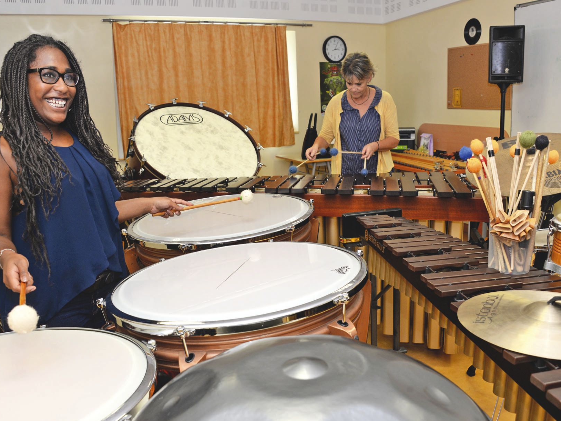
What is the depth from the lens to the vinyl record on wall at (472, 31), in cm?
507.8
